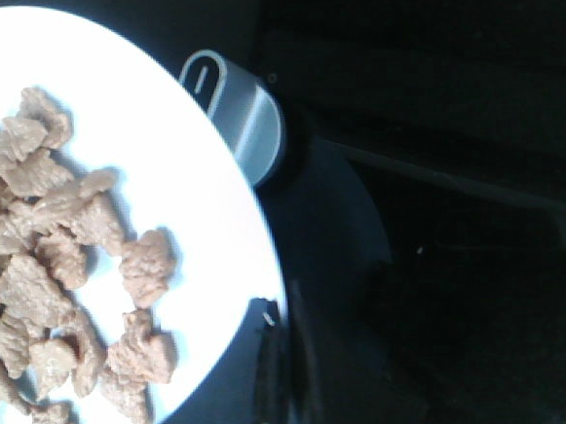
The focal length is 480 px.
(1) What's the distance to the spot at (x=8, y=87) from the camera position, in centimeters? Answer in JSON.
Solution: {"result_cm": 15.4}
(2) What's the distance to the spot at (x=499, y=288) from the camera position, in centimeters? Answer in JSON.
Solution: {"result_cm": 14.4}
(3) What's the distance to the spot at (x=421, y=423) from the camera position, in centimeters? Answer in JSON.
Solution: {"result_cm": 6.5}
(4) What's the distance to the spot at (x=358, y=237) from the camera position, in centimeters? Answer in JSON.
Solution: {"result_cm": 16.2}
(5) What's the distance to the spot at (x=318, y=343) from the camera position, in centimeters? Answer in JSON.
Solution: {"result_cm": 8.4}
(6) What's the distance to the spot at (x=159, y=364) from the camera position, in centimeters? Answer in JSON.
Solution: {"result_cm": 13.9}
